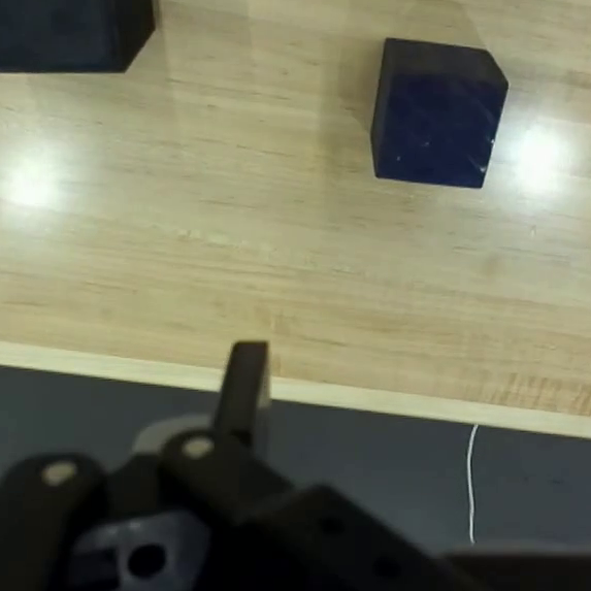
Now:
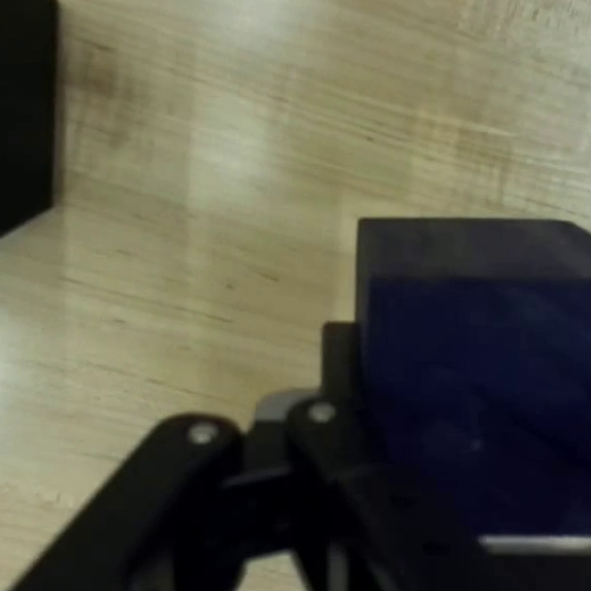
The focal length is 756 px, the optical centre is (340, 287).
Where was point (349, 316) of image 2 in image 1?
[373, 86]
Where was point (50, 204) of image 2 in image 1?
[154, 27]
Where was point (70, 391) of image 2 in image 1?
[186, 159]
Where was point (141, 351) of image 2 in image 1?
[230, 126]
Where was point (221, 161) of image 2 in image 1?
out of view
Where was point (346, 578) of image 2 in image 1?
on the gripper
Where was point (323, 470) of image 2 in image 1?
on the gripper
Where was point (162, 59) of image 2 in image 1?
out of view
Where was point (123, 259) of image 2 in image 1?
[208, 61]
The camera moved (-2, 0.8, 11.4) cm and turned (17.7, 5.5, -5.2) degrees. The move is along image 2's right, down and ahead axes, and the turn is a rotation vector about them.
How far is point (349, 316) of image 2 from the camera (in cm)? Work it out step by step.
Same point in image 1: (373, 86)
Lens distortion: small
Corrected for the turn = (373, 86) rotated by (-17.7, -5.5, 5.2) degrees = (307, 324)
Shift in x = 307 - 349 = -42 px
Pixels from centre = 307 - 340 = -33 px
Depth = (focal length × move right - pixels from centre × move ahead) / shift = (756 × (-2) - (-33) × 11.4) / (-42) = (-1512 - (-376.2)) / (-42) = -1135.8 / (-42) = 27.0 cm
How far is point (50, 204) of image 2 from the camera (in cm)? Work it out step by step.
Same point in image 1: (154, 27)
Lens distortion: small
Corrected for the turn = (154, 27) rotated by (-17.7, -5.5, 5.2) degrees = (101, 248)
Shift in x = 101 - 50 = 51 px
Pixels from centre = 101 - 340 = -239 px
Depth = (focal length × move right - pixels from centre × move ahead) / shift = (756 × (-2) - (-239) × 11.4) / 51 = (-1512 - (-2724.6)) / 51 = 1212.6 / 51 = 23.8 cm
